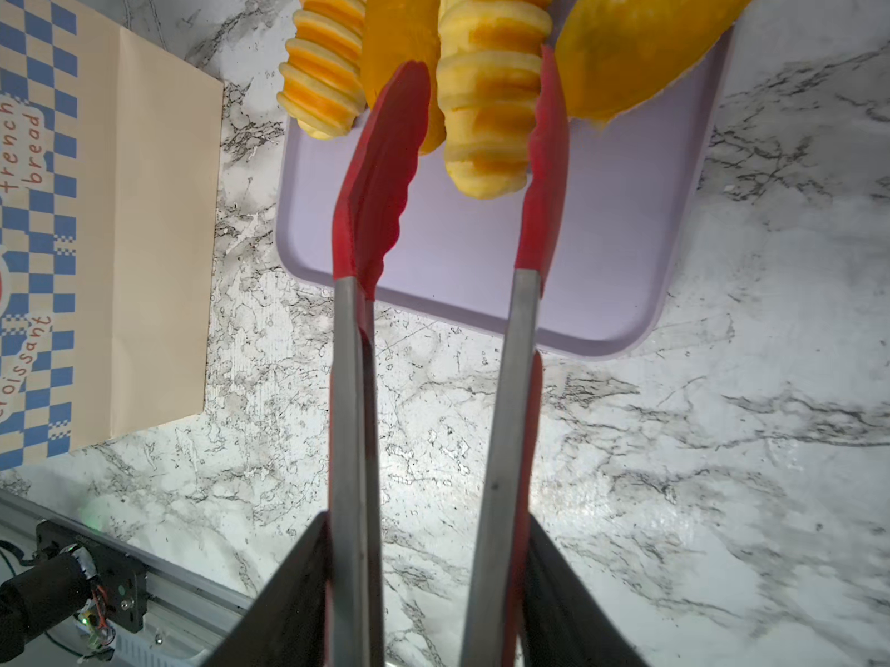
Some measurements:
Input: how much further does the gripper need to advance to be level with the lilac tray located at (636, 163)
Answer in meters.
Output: Close to 0.161 m.
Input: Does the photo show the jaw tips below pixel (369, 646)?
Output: No.
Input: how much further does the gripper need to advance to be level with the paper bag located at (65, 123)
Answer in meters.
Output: Close to 0.193 m.
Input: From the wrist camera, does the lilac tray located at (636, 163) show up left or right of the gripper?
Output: For the lilac tray located at (636, 163), it's right.
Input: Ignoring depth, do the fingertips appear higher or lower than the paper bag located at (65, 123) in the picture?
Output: The fingertips are lower in the picture.
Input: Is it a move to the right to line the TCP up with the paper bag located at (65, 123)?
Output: no
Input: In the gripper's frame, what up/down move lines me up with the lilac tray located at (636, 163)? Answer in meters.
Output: It's 0.070 m up.
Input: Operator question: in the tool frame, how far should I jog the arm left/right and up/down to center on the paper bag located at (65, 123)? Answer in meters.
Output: It's 0.226 m left and 0.088 m up in the gripper's frame.
